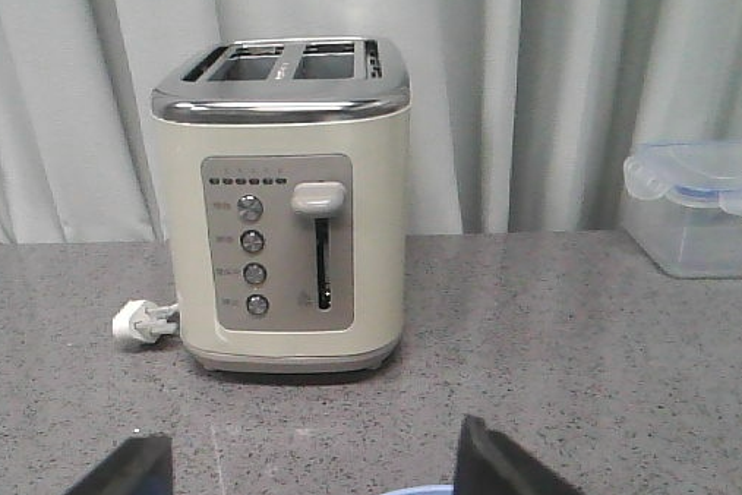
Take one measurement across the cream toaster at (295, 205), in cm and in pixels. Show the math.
Real span ≈ 14.2 cm
Edges: (161, 205), (406, 205)
Apparent span = 406 - 161 = 245 px
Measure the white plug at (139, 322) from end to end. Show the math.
Real span ≈ 3.7 cm
Edges: (113, 322), (167, 322)
Apparent span = 167 - 113 = 54 px
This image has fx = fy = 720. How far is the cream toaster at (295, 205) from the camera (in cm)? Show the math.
Depth = focal length * real span / apparent span = 720 * 14.2 / 245 = 41.7 cm
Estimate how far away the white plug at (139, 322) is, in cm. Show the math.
Depth = focal length * real span / apparent span = 720 * 3.7 / 54 = 49.3 cm
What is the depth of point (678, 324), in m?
0.518
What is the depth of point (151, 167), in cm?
66.2
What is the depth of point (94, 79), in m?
0.622
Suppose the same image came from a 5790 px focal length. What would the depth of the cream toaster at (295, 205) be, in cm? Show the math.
Depth = focal length * real span / apparent span = 5790 * 14.2 / 245 = 335.6 cm
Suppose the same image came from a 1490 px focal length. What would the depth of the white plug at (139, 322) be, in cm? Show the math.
Depth = focal length * real span / apparent span = 1490 * 3.7 / 54 = 102.1 cm
